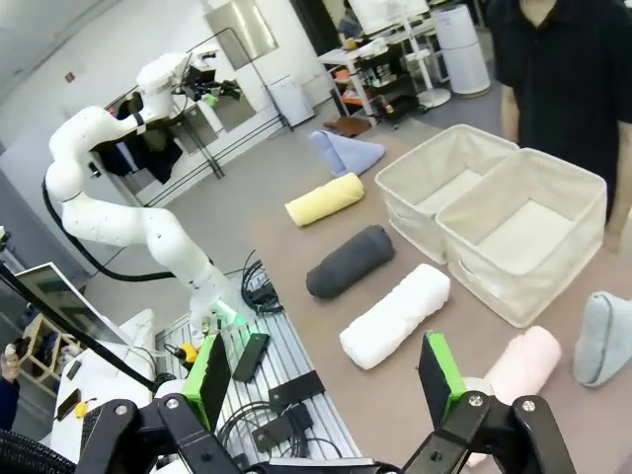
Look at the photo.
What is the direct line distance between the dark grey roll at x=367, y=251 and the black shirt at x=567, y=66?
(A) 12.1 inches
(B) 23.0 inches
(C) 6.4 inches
B

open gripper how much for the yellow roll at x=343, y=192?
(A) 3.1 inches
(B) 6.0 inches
A

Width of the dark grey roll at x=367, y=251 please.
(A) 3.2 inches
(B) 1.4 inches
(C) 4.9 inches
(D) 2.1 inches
A

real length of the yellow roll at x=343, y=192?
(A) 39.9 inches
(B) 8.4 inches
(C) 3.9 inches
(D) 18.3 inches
B

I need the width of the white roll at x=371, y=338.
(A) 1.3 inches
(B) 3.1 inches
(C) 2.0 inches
B

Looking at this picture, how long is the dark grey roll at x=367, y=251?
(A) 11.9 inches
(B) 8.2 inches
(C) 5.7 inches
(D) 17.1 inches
B

